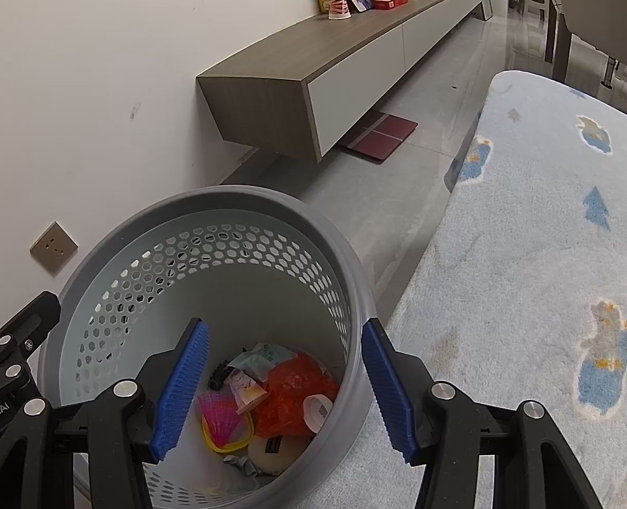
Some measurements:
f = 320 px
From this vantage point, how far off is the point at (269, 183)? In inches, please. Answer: 37.6 inches.
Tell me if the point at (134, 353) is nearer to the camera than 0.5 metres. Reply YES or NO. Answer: YES.
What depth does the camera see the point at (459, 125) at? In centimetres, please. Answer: 101.2 centimetres.
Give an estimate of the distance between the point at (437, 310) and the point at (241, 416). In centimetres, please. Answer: 29.3 centimetres.
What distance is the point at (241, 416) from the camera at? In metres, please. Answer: 0.362 metres.
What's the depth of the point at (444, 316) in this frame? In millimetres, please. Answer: 185 millimetres.
